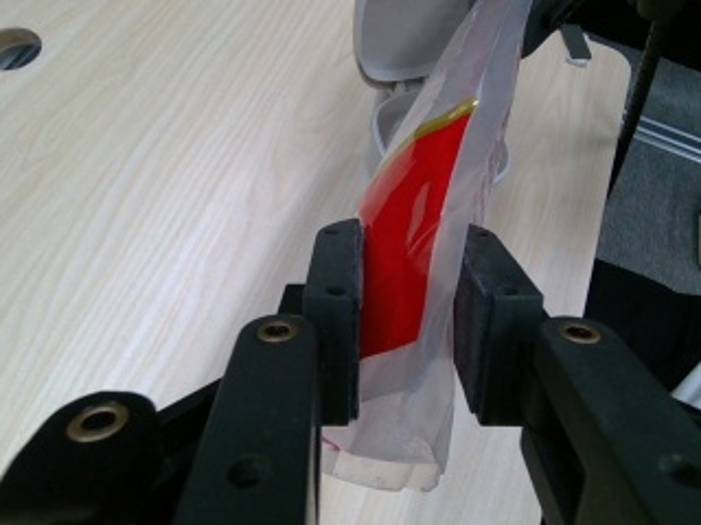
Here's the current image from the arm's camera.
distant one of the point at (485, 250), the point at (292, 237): the point at (292, 237)
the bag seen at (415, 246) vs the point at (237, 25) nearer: the bag seen at (415, 246)
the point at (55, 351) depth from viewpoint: 316 mm
